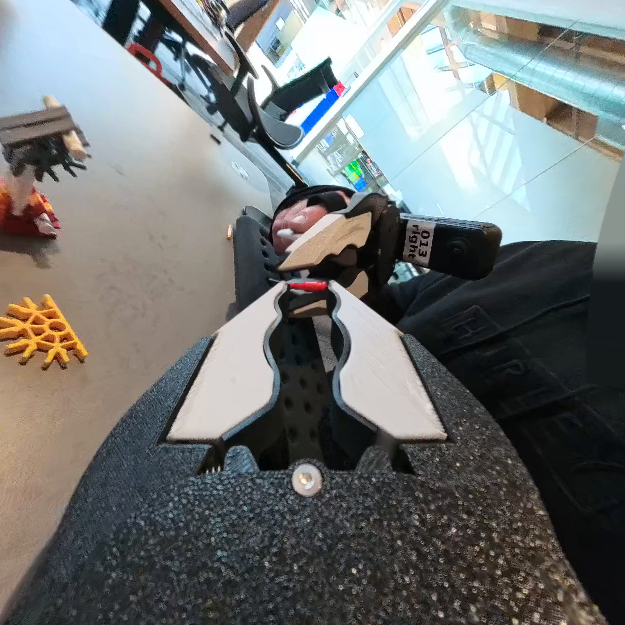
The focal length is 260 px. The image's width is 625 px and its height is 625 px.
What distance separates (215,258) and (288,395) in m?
0.15

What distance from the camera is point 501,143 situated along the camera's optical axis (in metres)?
2.72

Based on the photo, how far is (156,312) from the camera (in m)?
0.18

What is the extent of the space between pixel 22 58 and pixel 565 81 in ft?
11.77

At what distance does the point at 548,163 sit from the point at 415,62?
215.3 cm

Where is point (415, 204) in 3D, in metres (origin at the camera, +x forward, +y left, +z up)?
(3.301, -1.293, 1.359)

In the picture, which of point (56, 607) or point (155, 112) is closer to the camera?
point (56, 607)

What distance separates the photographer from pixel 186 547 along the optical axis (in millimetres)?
43

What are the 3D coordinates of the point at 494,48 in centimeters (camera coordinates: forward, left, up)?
(278.2, -193.3, 280.0)

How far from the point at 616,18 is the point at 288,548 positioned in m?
3.02

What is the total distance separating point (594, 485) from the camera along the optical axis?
0.17 metres

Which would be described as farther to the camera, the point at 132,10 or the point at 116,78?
the point at 132,10

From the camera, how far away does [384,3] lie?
375.0 cm

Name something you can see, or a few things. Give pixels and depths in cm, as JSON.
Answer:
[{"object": "small black-and-red model", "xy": [30, 176], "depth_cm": 12.3}, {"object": "small red rod", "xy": [307, 285], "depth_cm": 14.7}]

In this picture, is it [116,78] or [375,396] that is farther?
[116,78]

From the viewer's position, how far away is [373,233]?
0.22 meters

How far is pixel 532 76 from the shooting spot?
2471 mm

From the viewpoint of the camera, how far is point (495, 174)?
2.67m
